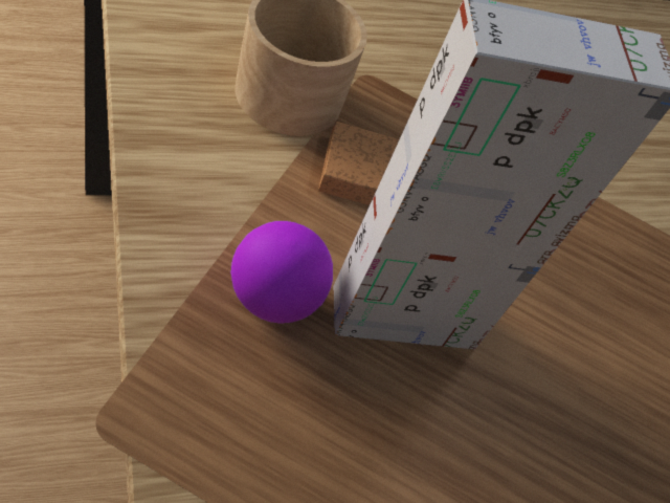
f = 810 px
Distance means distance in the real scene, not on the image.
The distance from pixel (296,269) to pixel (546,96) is 19.4 centimetres.
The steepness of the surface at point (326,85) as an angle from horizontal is 90°.
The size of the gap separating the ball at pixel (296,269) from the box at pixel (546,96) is 1.0 centimetres.
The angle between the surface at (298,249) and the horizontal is 10°.
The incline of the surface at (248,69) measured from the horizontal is 89°.
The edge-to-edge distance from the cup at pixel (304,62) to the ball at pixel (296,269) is 12.2 centimetres.
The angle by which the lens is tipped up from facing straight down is 38°.
